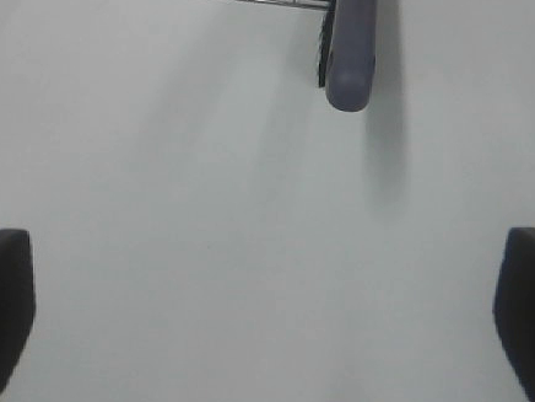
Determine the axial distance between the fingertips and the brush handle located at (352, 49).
24.3 centimeters

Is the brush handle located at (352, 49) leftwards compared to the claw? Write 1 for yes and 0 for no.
0

